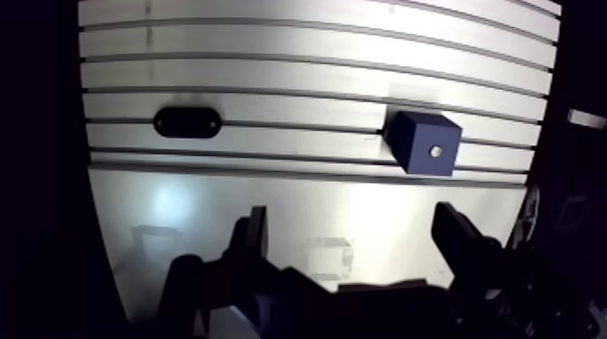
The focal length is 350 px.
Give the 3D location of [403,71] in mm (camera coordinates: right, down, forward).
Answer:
(167, -150, 479)

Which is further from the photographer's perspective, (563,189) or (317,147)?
(563,189)

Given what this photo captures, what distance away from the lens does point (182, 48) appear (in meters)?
0.452

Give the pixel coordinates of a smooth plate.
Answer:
[272, 207]

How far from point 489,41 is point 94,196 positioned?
70.4cm

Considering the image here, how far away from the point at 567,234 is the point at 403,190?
2.129 meters

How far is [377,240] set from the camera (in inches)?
22.99

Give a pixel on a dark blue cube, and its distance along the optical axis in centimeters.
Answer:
(423, 142), 44.7 centimeters

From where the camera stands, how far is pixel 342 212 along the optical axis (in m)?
0.558

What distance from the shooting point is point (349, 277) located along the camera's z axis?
61.5 centimetres

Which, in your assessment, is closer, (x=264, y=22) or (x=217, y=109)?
(x=264, y=22)

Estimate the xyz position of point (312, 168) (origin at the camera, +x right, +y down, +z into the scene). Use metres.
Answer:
(0.033, -0.008, 0.538)

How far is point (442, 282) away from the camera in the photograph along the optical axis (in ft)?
2.084

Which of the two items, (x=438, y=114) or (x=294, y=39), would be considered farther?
(x=438, y=114)

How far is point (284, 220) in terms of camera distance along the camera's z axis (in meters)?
0.562

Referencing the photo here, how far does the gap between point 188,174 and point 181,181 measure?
0.061ft

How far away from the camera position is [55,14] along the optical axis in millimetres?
403

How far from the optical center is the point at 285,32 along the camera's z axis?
17.68 inches

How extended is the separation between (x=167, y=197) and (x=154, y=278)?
7.44 inches
